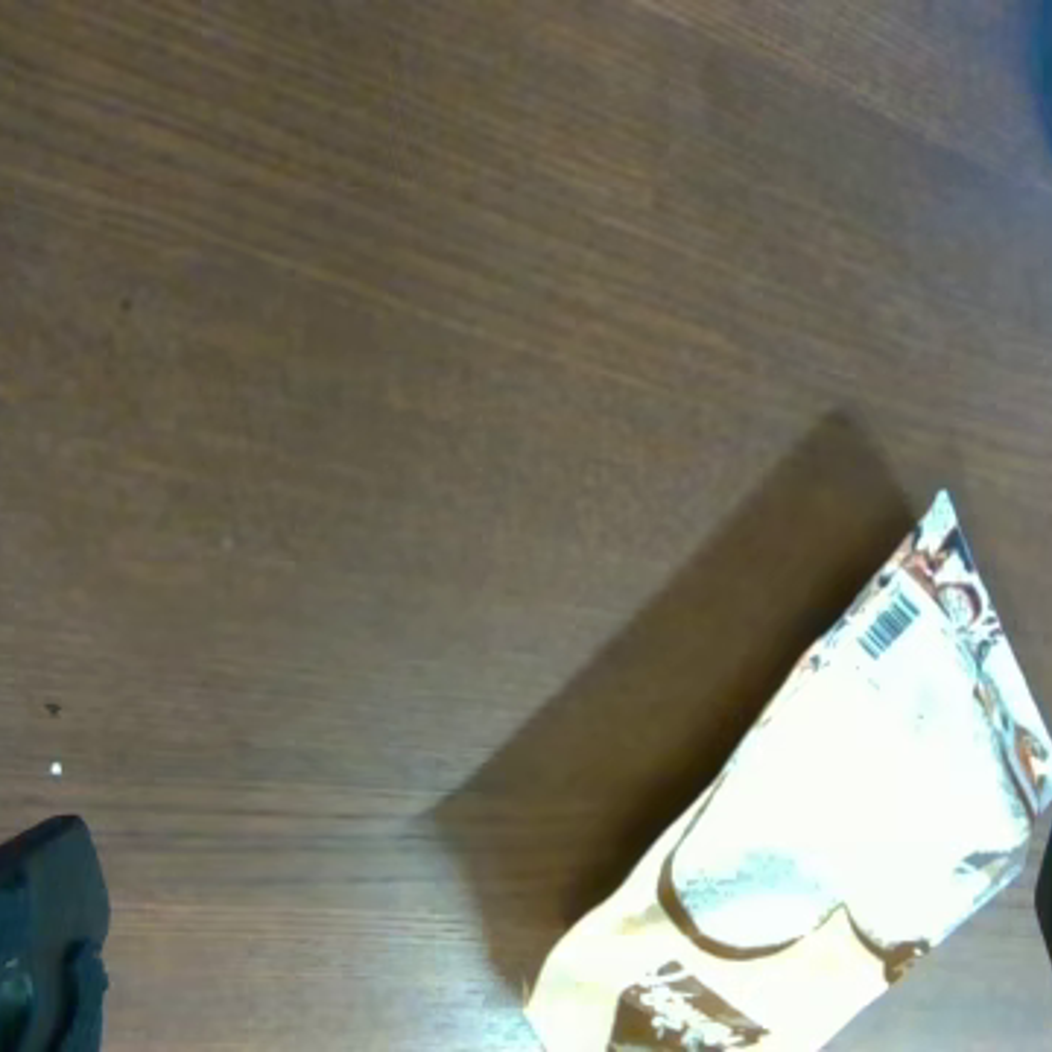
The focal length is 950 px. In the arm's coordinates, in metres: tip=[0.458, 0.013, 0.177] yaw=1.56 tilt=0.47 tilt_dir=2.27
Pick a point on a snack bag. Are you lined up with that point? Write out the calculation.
Snack bag: pixel (851, 837)
Where the gripper would land: (337, 545)
Error right in the image ≈ 0.165 m
Error up in the image ≈ -0.105 m
Image right, in the arm's axes = (cos(yaw), sin(yaw)) = (cos(1.56), sin(1.56)) = (0.011, 1.000)
Image up, in the arm's axes = (-sin(yaw), cos(yaw)) = (-1.000, 0.011)
Move = error right × image right + error up × image up = 0.165 × (0.011, 1.000) + (-0.105) × (-1.000, 0.011) = (0.107, 0.164) m
New position = tip + move = (0.458, 0.013) + (0.107, 0.164) = (0.565, 0.177) m
Distance to move = √(0.107² + 0.164²) = 0.196 m
Lined up (within 0.02 m)? 0.196 ≥ 0.02, so no
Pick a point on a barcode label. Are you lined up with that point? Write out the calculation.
Barcode label: pixel (898, 615)
Where the gripper would land: (337, 545)
Error right in the image ≈ 0.182 m
Error up in the image ≈ -0.031 m
Image right, in the arm's axes = (cos(yaw), sin(yaw)) = (cos(1.56), sin(1.56)) = (0.011, 1.000)
Image up, in the arm's axes = (-sin(yaw), cos(yaw)) = (-1.000, 0.011)
Move = error right × image right + error up × image up = 0.182 × (0.011, 1.000) + (-0.031) × (-1.000, 0.011) = (0.033, 0.182) m
New position = tip + move = (0.458, 0.013) + (0.033, 0.182) = (0.491, 0.195) m
Distance to move = √(0.033² + 0.182²) = 0.185 m
Lined up (within 0.02 m)? 0.185 ≥ 0.02, so no
